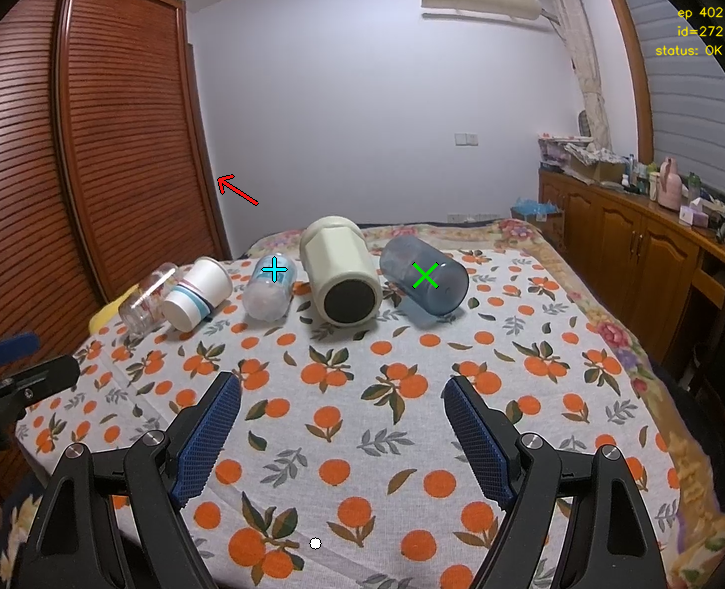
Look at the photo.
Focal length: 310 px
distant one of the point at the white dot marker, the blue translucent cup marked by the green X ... blue translucent cup marked by the green X
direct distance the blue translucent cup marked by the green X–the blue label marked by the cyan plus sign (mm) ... 172
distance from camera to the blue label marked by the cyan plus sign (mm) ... 348
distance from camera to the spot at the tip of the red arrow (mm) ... 2158
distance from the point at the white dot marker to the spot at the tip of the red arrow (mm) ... 2561
